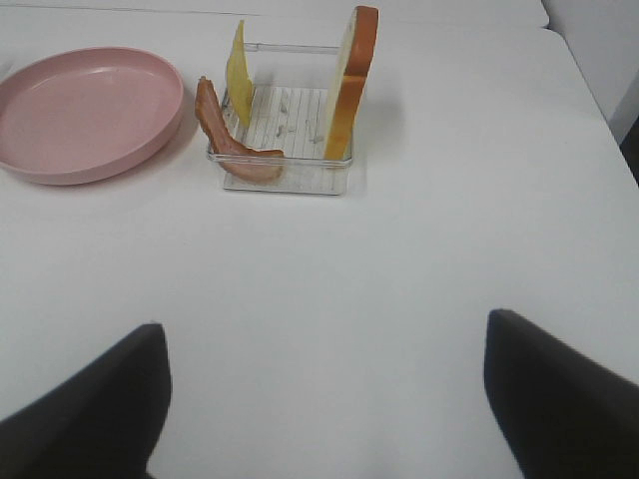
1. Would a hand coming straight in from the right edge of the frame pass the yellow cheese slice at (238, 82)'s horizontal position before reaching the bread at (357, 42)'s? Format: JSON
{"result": "no"}
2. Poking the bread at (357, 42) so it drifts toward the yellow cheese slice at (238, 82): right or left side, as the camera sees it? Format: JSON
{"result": "right"}
